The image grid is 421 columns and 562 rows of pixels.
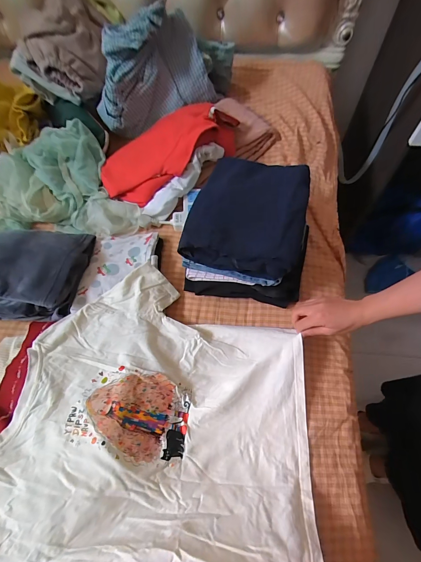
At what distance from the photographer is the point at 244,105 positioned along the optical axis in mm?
880

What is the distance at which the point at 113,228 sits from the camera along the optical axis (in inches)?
26.52

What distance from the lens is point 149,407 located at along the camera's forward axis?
0.445 metres

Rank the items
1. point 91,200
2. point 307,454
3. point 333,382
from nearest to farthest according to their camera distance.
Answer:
point 307,454 → point 333,382 → point 91,200

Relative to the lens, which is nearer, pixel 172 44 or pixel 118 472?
pixel 118 472

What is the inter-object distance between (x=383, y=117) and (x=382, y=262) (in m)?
0.683

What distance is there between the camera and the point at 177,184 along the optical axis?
700mm

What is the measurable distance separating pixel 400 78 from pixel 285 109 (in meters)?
0.767

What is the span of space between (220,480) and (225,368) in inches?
7.50

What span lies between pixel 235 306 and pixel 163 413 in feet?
0.871

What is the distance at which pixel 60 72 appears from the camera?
77.6 centimetres

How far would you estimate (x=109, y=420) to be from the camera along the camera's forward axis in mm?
409

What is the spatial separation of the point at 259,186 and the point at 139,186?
305 millimetres

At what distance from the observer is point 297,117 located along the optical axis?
2.847ft

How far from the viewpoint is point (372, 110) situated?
4.436 feet

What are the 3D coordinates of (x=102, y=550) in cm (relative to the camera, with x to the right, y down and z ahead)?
(-13.9, 34.7, 30.7)

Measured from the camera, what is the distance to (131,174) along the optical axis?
0.705m

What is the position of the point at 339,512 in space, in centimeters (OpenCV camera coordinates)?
(20.9, 37.6, 39.2)

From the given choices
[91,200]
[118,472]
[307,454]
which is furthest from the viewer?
[91,200]

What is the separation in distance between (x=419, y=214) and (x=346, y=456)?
3.504ft

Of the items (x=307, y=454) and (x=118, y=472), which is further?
(x=307, y=454)

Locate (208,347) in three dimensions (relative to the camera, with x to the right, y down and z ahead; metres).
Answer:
(-0.003, 0.139, 0.531)
